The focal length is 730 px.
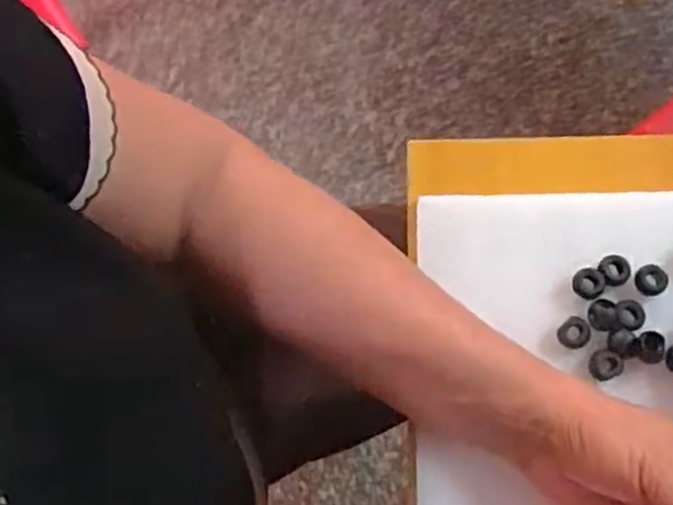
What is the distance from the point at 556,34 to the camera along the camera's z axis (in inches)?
40.72

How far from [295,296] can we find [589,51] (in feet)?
2.67

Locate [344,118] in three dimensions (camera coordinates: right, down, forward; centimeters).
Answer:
(1.1, -18.2, 101.1)

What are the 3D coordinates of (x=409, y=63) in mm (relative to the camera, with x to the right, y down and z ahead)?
(102, -262, 1025)

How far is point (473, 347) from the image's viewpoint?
0.37 metres

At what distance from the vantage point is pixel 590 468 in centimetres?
34.4

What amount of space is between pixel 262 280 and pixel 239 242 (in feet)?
0.08

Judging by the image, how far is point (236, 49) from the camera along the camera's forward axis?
105.2 cm

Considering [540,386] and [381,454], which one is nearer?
[540,386]

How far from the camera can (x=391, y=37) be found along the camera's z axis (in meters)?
1.03

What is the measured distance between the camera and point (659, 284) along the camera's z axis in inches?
15.79

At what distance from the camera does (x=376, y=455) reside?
889mm

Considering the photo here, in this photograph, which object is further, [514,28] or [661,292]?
[514,28]

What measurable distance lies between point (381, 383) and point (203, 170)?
0.14 m

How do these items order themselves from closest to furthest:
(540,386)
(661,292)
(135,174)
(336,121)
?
(135,174)
(540,386)
(661,292)
(336,121)

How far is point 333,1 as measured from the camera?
3.483 feet

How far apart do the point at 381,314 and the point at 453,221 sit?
95 millimetres

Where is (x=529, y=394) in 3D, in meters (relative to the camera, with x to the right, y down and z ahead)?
(0.096, 0.071, 0.357)

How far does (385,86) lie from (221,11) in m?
0.26

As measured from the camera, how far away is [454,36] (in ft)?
3.38

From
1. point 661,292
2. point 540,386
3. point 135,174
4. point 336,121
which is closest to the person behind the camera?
point 135,174

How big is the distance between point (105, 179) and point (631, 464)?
26.8cm

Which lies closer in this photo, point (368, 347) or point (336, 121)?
point (368, 347)
